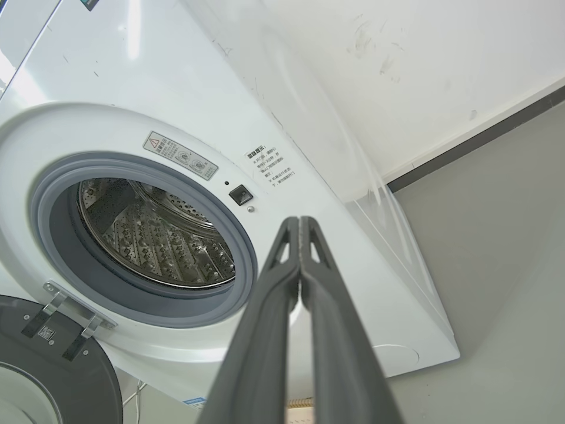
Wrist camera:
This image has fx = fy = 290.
From the camera, how far is the spot at pixel (x=444, y=78)? 75.6 cm
From the camera, how far is the spot at pixel (x=416, y=335)? 45.4 cm
From the camera, how far is the spot at pixel (x=16, y=290)? 50.6 cm
From the camera, how far is the spot at pixel (x=60, y=391)? 47.6 cm
From the camera, how far is the spot at pixel (x=121, y=241)? 72.4 cm
From the camera, how far is the spot at pixel (x=500, y=99)? 76.0 cm
Kindly provide the distance between the spot at pixel (x=101, y=126) and the spot at pixel (x=444, y=78). 81.7 cm
